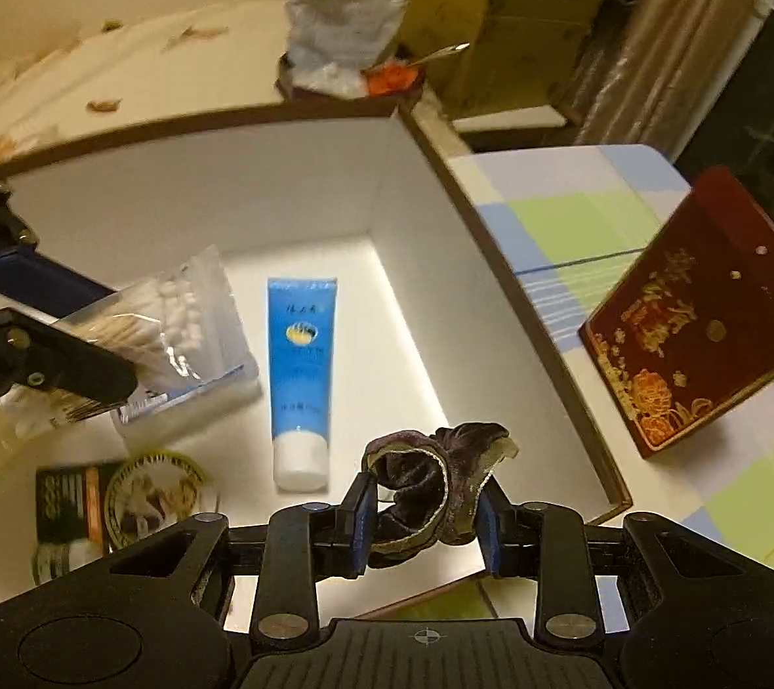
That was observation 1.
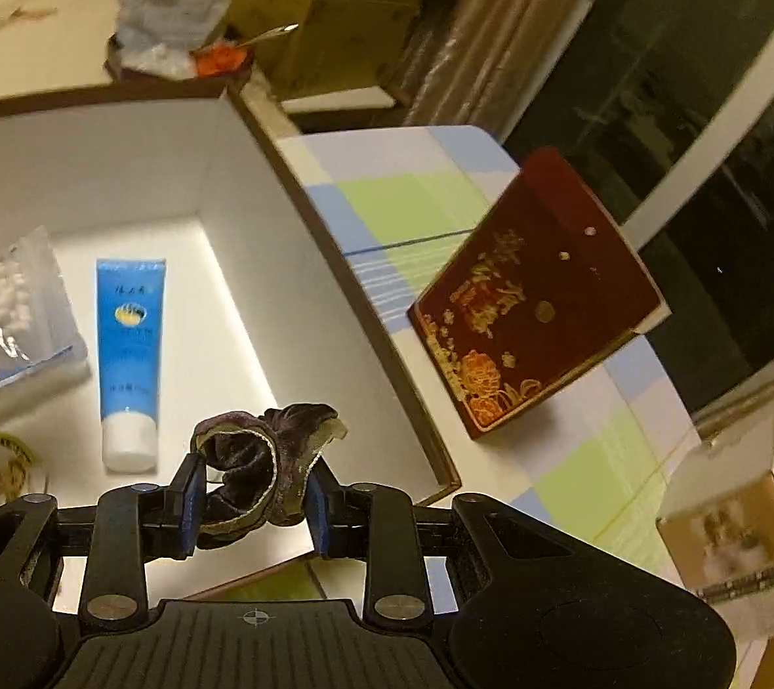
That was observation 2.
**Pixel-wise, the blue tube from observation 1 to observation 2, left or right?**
Left

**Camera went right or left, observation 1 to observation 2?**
Right

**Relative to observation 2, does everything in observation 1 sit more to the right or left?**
Right

